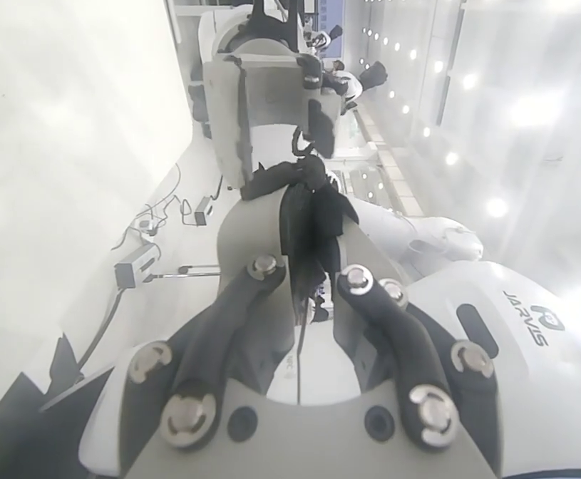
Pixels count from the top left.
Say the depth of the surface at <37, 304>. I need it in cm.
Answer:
38 cm.
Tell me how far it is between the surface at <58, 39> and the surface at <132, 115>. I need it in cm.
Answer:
16 cm.
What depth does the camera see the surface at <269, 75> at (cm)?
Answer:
18 cm.
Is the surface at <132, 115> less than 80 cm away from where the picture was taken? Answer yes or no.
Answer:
Yes.
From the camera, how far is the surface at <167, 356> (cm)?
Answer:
8 cm.
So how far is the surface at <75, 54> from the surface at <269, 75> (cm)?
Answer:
37 cm.
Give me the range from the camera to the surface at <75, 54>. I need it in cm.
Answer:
41 cm.
